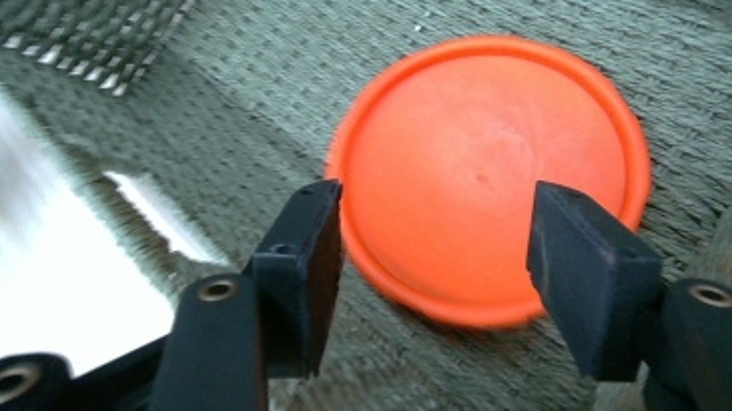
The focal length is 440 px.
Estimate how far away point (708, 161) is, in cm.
19.6
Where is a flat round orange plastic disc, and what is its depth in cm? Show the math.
Pixel: (488, 175)
Edge pixels: (366, 278), (599, 70)
Apparent span = sqrt((599 - 366)**2 + (278 - 70)**2) = 312 px
True span ~ 15.1 cm
Distance = focal length * true span / apparent span = 440 * 15.1 / 312 = 21.3 cm
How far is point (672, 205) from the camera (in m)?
0.197
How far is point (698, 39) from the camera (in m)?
0.209
